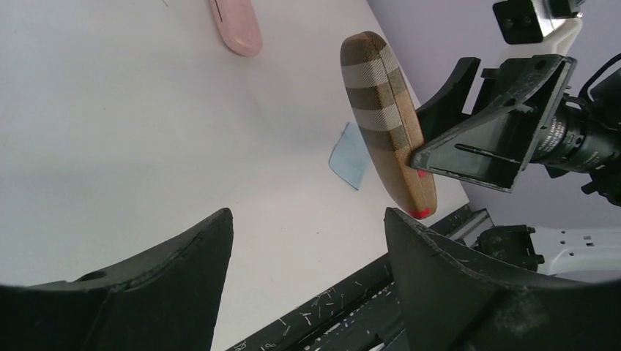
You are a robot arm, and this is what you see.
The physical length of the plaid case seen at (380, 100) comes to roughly 0.147 m.
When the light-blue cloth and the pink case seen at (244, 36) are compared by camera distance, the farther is the light-blue cloth.
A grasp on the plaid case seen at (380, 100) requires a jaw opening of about 0.042 m.
